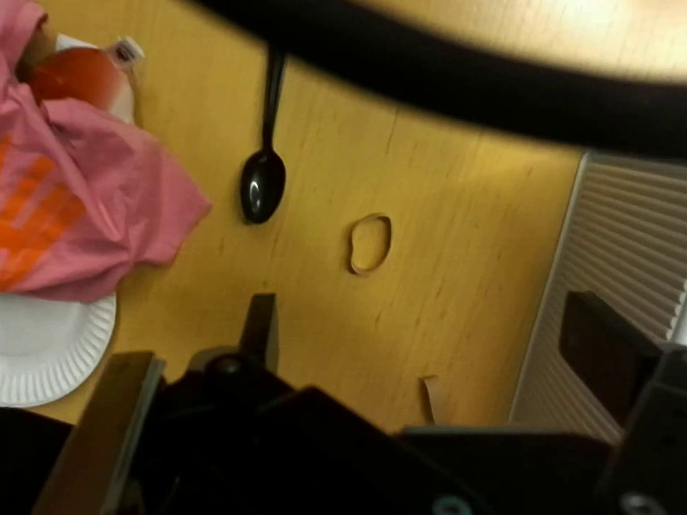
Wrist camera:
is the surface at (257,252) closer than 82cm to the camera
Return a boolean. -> true
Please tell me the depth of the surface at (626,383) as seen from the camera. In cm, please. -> 12.7cm
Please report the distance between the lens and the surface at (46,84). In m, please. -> 0.356m
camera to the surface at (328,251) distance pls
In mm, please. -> 423mm
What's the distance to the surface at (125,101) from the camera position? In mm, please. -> 385mm
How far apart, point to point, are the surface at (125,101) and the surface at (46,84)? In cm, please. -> 5.2cm
